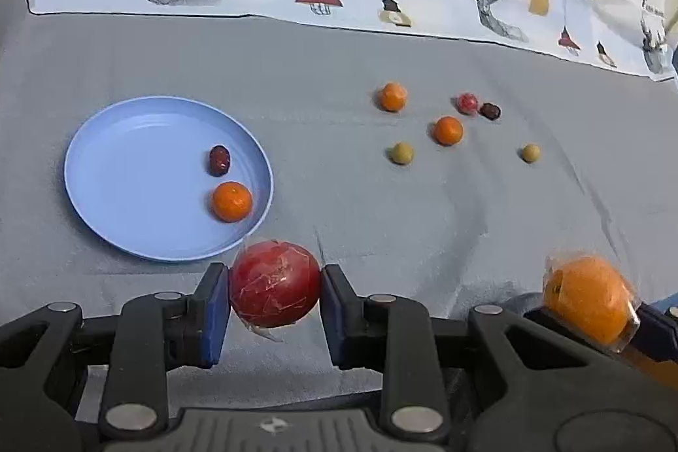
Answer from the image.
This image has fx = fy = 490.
Between saying the date is on the photo's right and saying it is on the photo's left, which is the mistake, the first or the second? The first
Pulled directly away from the camera, would the tangerine at pixel 231,201 lead the way ahead of the red apple? Yes
To push the blue plate at pixel 135,173 aside, should the gripper travel along the right or left part of the frame? Left
If this photo were printed and then turned round through a half circle, which side would the date be on, left or right? Right
Rotate the picture 90 degrees anticlockwise: which edge, top or bottom, is the blue plate at pixel 135,173 now closer to? Bottom
